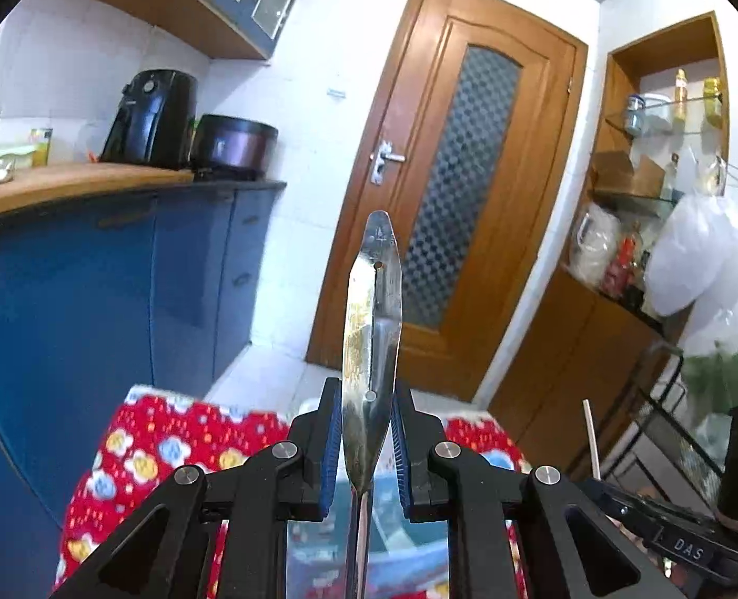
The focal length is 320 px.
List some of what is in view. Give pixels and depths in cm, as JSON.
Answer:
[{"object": "wooden door", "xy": [454, 179], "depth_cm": 123.2}, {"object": "cooker", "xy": [233, 146], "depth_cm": 94.2}, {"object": "steel fork", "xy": [371, 312], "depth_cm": 11.7}, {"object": "air fryer", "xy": [153, 118], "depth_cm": 59.6}]

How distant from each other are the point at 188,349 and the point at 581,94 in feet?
6.20

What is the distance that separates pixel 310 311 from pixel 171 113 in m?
1.02

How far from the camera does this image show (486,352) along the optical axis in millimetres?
1468

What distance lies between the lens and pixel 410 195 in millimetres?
1253

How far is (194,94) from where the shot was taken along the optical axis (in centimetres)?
70.0

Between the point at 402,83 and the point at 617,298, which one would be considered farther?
the point at 402,83

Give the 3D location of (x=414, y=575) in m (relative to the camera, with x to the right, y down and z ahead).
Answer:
(0.033, 0.201, 0.172)

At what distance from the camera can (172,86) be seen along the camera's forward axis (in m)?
0.59

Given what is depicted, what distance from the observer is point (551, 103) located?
1076mm

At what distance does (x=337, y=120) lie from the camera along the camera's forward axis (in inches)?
46.39

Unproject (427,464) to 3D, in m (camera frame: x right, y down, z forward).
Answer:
(0.015, 0.044, 0.077)

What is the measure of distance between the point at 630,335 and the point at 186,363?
1317mm

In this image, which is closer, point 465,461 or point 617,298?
point 465,461

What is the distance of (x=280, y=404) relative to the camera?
1.22 meters

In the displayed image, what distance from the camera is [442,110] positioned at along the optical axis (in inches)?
44.34

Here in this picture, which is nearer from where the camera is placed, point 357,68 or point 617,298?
point 617,298

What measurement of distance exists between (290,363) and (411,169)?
101.7cm
